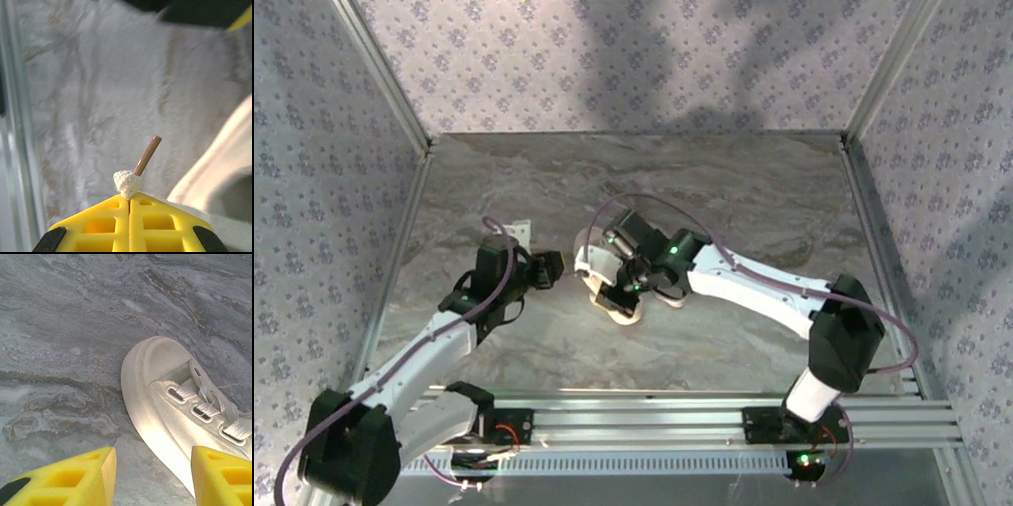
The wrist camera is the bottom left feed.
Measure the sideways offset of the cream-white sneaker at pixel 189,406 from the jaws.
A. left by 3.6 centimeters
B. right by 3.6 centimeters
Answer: B
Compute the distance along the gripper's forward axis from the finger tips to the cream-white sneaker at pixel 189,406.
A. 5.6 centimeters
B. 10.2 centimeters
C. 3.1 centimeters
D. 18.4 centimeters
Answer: B
